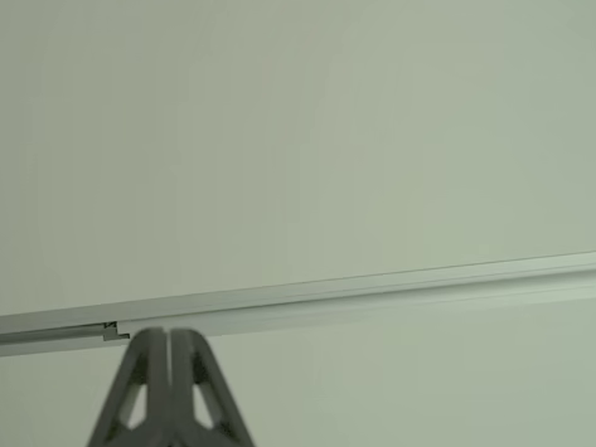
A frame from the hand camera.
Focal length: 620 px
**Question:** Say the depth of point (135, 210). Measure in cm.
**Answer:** 66 centimeters

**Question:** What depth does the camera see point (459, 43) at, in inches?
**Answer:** 27 inches

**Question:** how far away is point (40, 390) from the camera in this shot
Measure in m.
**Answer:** 0.72 meters

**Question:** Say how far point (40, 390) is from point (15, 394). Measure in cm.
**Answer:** 3 centimeters

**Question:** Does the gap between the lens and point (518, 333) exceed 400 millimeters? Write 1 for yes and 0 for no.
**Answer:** 1

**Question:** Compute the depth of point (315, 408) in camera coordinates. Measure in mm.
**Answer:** 855 millimeters

